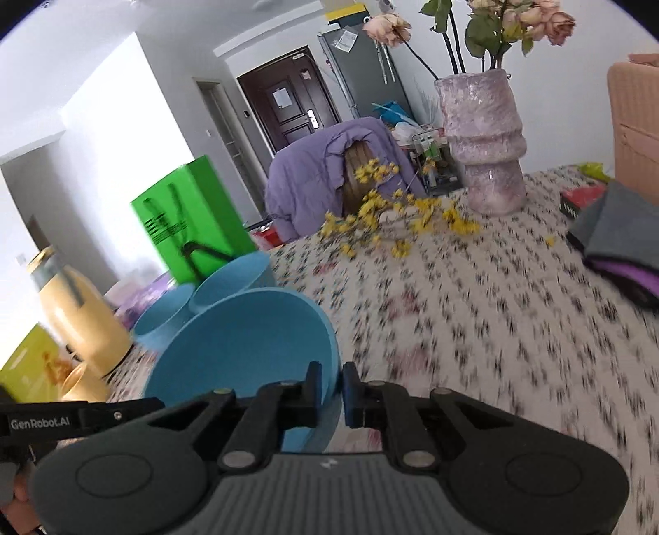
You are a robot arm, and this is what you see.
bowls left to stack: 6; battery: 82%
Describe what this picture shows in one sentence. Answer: A black gripper is at a blue bowl on a patterned tabletop, with more blue bowls, a green bag, a yellow jug and a vase of flowers around it and a dark door in the background.
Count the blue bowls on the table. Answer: Three blue bowls
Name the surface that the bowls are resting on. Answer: A table with a patterned cloth
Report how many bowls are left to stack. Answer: There are 6 bowls left to stack.
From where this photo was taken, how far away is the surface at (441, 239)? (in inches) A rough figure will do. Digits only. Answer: 18
